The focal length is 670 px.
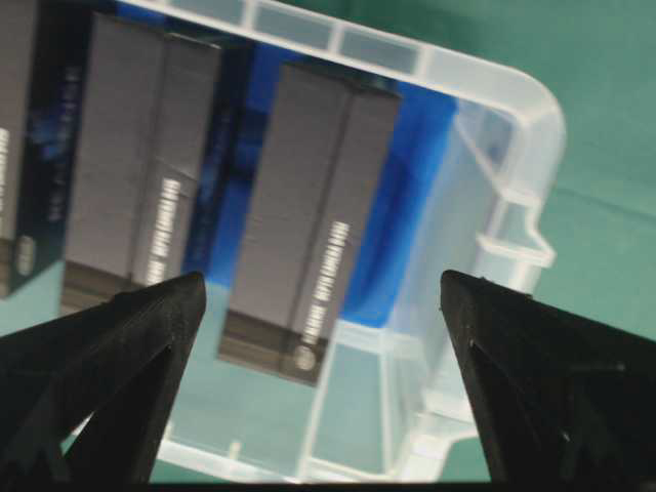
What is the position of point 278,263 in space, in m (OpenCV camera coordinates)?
(-0.020, 0.003, 0.300)

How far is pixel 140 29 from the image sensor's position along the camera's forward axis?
10.70 inches

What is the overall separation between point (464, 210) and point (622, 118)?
0.156 m

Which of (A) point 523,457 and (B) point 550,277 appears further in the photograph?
(B) point 550,277

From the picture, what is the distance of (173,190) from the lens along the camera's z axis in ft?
0.961

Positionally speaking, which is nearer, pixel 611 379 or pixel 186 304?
pixel 611 379

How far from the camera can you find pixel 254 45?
34.7 centimetres

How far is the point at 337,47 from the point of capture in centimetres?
22.3

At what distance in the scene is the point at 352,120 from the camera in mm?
276

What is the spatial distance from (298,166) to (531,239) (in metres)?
0.103

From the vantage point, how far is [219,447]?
11.68 inches

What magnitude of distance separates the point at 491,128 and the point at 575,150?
0.473 ft

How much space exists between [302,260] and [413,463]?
99 millimetres

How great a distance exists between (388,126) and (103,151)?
0.124 metres

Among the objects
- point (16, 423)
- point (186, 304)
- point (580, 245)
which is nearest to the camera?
point (16, 423)

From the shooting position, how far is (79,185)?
0.297 m

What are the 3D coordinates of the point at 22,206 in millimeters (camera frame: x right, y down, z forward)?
(-143, -24, 315)

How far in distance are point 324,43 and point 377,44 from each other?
0.018 metres

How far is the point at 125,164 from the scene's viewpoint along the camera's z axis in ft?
0.953

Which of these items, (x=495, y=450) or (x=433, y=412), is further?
(x=433, y=412)

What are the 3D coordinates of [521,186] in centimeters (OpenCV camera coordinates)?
(6.9, -2.4, 23.2)

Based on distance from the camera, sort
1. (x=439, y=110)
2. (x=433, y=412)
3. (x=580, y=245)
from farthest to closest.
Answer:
(x=580, y=245) > (x=439, y=110) > (x=433, y=412)

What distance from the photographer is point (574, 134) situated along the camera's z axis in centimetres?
38.4
